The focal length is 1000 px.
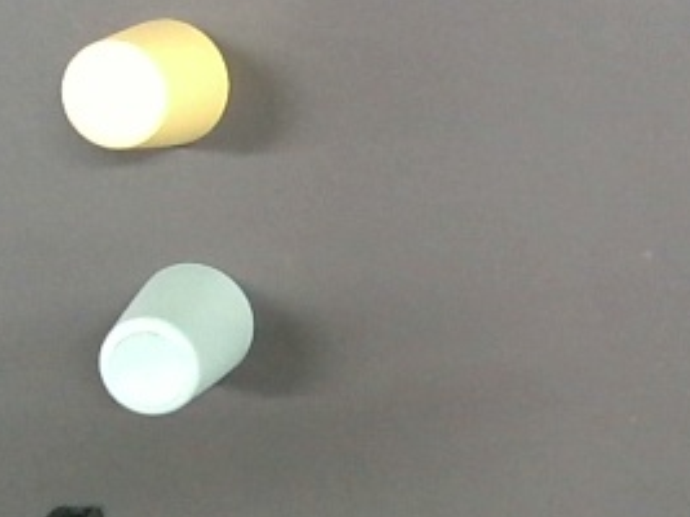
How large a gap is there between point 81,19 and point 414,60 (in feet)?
0.660

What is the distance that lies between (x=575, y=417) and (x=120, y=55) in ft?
1.134

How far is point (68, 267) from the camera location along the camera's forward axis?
64.8 cm

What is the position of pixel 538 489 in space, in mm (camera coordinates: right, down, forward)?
(124, 147, 640)

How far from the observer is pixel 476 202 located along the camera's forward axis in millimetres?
599

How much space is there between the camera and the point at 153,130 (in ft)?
1.760

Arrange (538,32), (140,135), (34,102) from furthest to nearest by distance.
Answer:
(34,102), (538,32), (140,135)

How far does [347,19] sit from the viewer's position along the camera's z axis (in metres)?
0.583

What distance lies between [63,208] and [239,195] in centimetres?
11.1

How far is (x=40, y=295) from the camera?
0.655 m

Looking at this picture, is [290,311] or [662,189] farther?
[290,311]

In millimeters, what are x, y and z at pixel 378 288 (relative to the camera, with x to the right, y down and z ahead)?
(22, 18, 622)

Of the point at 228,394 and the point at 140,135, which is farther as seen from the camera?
the point at 228,394

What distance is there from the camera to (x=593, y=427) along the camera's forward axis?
624mm

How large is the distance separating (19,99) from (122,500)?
0.874ft

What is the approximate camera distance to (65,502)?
27.12 inches

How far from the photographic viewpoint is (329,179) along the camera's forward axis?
0.609 meters

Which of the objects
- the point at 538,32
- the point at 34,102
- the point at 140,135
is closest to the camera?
the point at 140,135

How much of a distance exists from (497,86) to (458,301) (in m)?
0.134

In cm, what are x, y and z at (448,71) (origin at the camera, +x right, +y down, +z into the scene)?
(6.1, -11.1, 58.2)

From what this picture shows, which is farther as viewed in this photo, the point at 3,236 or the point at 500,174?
the point at 3,236

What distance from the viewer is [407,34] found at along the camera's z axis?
580 millimetres

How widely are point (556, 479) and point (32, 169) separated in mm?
381
